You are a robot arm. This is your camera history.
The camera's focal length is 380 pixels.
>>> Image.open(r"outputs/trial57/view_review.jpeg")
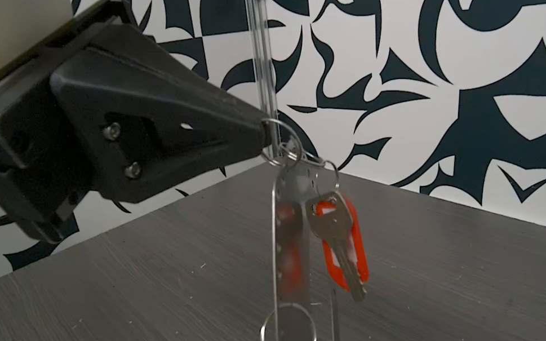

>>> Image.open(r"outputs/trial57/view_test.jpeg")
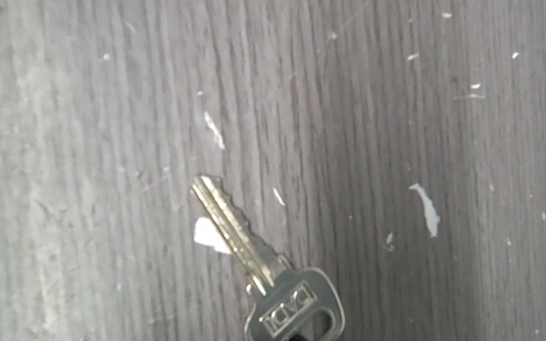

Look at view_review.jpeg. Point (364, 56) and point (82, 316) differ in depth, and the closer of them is point (82, 316).
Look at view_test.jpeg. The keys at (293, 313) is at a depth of 9.7 centimetres.
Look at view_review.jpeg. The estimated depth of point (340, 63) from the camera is 75.5 centimetres.
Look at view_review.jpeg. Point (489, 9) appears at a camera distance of 51.4 centimetres.
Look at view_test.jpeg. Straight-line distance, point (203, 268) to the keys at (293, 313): 2.5 centimetres.
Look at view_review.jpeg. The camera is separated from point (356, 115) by 75.6 centimetres.
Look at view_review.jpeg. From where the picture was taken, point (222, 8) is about 84.8 centimetres away.
